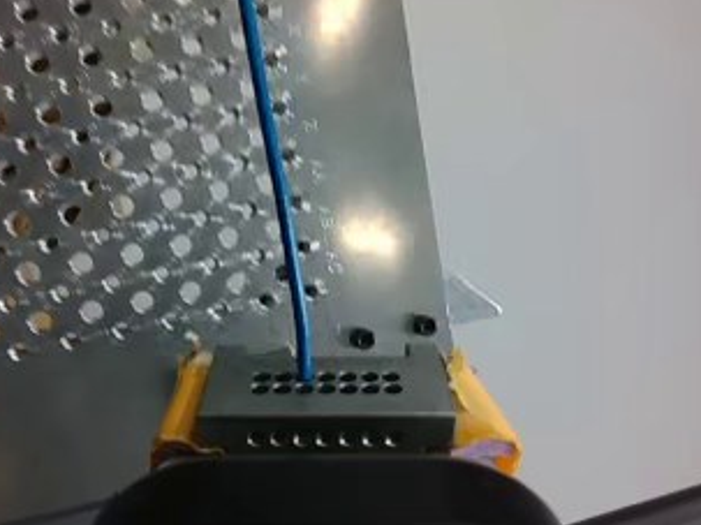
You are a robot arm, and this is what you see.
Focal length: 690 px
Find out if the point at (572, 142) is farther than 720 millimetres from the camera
no

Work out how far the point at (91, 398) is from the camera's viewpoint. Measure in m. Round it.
0.28 metres or so.

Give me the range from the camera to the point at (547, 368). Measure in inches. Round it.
It's 15 inches away.

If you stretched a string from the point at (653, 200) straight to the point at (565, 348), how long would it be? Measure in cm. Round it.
About 9 centimetres, straight-line.

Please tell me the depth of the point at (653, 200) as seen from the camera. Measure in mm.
Somewhere near 377 millimetres.

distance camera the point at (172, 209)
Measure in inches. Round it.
Somewhere near 11 inches.

